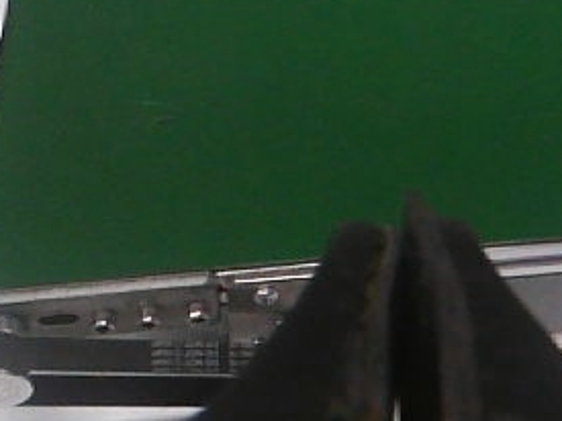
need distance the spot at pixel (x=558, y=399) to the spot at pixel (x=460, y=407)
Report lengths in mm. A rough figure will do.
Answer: About 8mm.
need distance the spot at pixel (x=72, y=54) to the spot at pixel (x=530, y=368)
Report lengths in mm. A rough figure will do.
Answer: About 314mm.
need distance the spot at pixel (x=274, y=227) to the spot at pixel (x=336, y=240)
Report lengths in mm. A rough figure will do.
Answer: About 219mm.
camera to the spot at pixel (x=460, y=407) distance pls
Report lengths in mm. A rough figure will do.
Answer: About 81mm.
